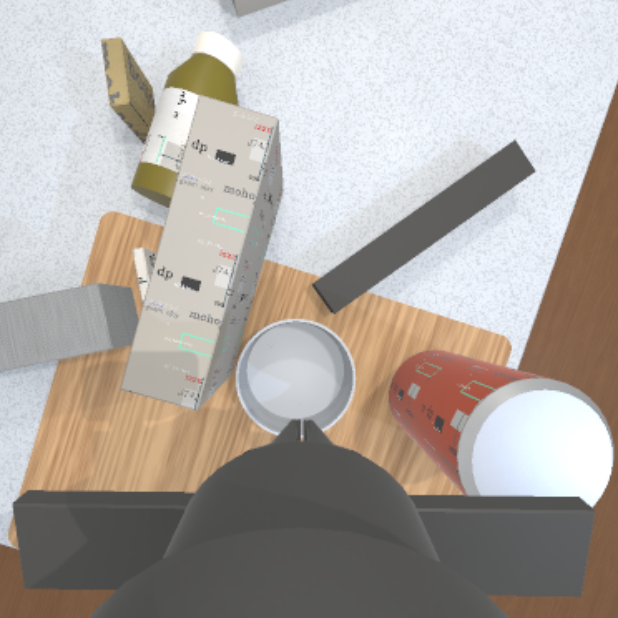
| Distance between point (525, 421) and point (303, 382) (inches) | 5.8 inches |
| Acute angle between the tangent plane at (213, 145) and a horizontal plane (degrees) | 0 degrees |
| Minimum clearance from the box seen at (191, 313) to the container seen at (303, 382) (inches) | 0.2 inches |
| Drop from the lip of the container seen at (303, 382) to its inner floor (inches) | 1.3 inches |
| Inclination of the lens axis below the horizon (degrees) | 87 degrees |
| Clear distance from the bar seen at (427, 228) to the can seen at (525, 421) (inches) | 2.3 inches |
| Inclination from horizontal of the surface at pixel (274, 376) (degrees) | 0 degrees |
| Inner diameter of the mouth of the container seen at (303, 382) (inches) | 2.8 inches |
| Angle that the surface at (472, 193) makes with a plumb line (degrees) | 90 degrees |
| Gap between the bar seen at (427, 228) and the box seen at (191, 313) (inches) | 1.5 inches |
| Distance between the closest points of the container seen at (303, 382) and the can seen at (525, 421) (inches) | 1.2 inches |
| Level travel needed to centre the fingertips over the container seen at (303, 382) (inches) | 0.2 inches |
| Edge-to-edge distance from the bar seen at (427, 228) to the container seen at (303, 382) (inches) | 0.4 inches |
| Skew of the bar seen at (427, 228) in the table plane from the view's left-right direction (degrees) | 35 degrees |
